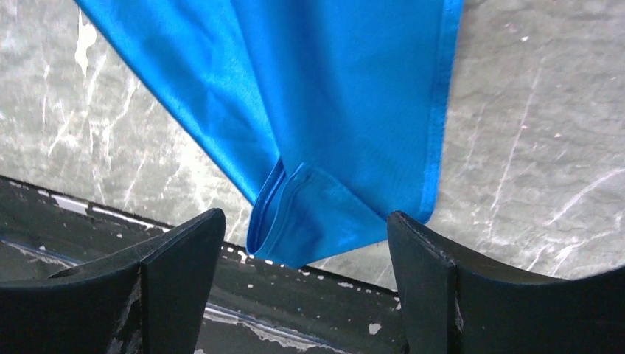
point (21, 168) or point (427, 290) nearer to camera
That would be point (427, 290).
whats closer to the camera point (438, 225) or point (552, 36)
point (552, 36)
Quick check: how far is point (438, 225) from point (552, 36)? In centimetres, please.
Approximately 12.1 cm.
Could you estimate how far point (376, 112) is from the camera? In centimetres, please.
It's 19.0 cm away.
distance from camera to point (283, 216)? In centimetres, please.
I'd say 21.3 cm.
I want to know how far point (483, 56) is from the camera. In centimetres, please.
17.2 cm, roughly.
